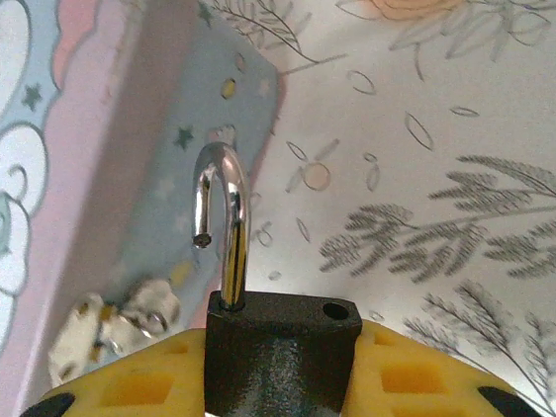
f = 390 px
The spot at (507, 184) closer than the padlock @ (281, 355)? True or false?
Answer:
False.
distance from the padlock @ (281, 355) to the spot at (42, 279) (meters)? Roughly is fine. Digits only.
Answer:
0.05
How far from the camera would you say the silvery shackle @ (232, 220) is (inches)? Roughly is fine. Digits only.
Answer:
3
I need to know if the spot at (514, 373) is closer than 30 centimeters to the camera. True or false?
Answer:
True.
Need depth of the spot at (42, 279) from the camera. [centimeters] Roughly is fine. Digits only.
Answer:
8
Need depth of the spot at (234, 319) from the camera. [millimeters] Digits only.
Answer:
78
